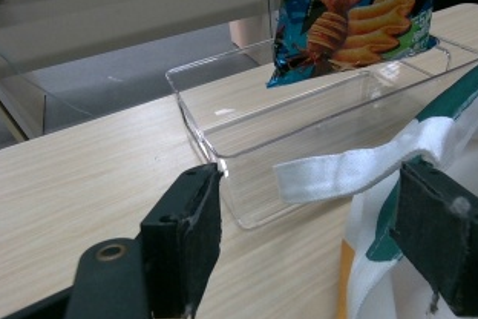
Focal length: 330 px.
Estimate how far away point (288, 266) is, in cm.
24.4
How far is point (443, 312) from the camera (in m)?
0.19
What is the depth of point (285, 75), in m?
0.32
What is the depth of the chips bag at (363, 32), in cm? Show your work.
Physical size ≈ 13.8 cm
Opposite edges: (276, 32), (428, 32)
Apparent size = 428 − 276 = 152 px
Depth = focal length × physical size ÷ apparent size = 330 × 13.8 ÷ 152 = 30.0 cm
